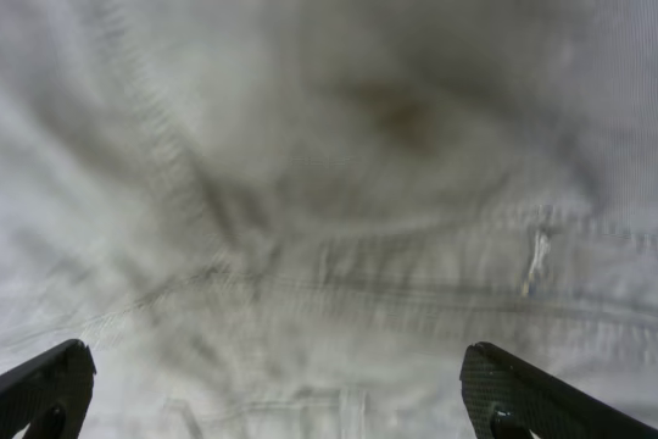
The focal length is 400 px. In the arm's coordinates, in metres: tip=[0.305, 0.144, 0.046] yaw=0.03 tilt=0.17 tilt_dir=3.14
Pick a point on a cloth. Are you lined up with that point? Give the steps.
Cloth: at (293, 193)
Where the gripper would land: (302, 251)
Gap right in the picture ~ -0.003 m
Gap up in the picture ~ 0.022 m
Picture right, in the arm's axes = (cos(yaw), sin(yaw)) = (cos(0.03), sin(0.03)) = (1.000, 0.030)
Picture up, in the arm's axes = (-sin(yaw), cos(yaw)) = (-0.030, 1.000)
Move = gap right * picture right + gap up * picture up = -0.003 * (1.000, 0.030) + 0.022 * (-0.030, 1.000) = (-0.004, 0.022) m
Target = tip + move = (0.305, 0.144) + (-0.004, 0.022) = (0.301, 0.166) m
Distance to move = sqrt((-0.004)**2 + 0.022**2) = 0.022 m
Lined up (within 0.02 m)? 0.022 >= 0.02, so no
